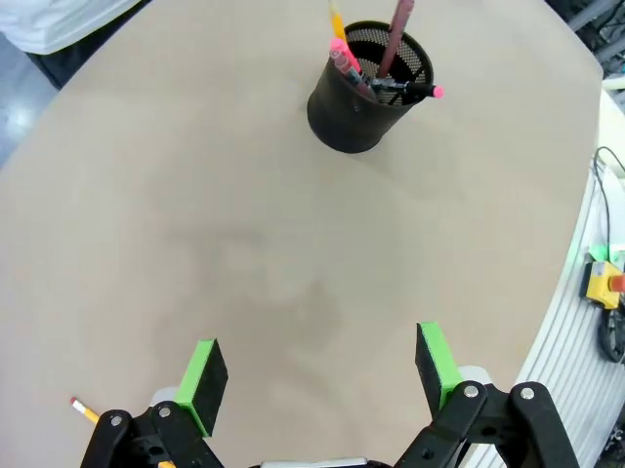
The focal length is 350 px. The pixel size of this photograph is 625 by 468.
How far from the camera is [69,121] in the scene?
278 millimetres

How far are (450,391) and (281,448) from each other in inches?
9.97

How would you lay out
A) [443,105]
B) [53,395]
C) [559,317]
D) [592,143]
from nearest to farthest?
[53,395] → [443,105] → [592,143] → [559,317]

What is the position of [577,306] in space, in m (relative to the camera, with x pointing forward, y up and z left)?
(0.553, -0.130, -0.516)

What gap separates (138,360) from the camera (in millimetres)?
274

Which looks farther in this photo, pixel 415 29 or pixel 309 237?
pixel 415 29

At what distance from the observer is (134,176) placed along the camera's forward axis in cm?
29.0

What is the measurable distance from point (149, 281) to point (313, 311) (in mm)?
148

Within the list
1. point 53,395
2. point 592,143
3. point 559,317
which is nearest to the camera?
point 53,395

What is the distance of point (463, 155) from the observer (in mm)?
366

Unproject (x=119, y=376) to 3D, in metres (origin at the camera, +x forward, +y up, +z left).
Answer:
(0.268, -0.123, 0.176)

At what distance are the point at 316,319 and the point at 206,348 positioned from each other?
19.1cm

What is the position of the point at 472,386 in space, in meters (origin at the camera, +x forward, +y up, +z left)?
(0.095, -0.045, -0.048)

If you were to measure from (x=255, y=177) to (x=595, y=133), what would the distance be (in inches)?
21.64

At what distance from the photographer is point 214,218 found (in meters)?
0.302

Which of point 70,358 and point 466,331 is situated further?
point 466,331

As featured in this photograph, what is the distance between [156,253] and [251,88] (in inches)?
7.14

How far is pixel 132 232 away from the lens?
285 mm

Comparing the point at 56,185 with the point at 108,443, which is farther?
the point at 56,185

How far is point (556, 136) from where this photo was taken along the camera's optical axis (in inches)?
16.11

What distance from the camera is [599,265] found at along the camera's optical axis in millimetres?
530

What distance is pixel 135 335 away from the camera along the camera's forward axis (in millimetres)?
276

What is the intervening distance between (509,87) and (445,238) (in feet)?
0.810
